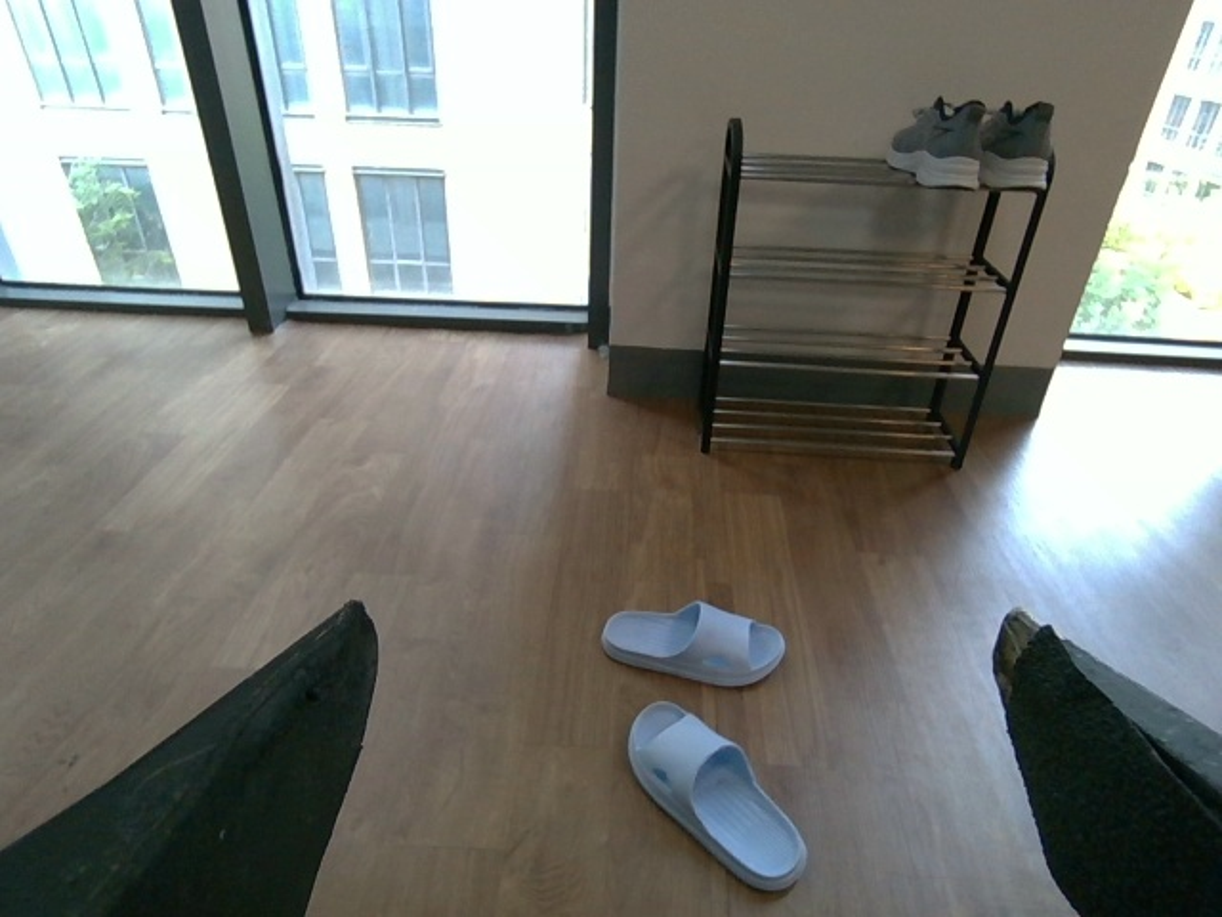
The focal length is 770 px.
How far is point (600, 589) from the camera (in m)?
0.941
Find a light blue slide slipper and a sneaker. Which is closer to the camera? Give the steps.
Light blue slide slipper: pixel (694, 772), depth ~ 66.4 cm
Sneaker: pixel (940, 148), depth ~ 105.1 cm
Comparison: 66.4 < 105.1
Closer to the camera: light blue slide slipper
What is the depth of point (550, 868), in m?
0.638
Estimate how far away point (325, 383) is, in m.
1.456
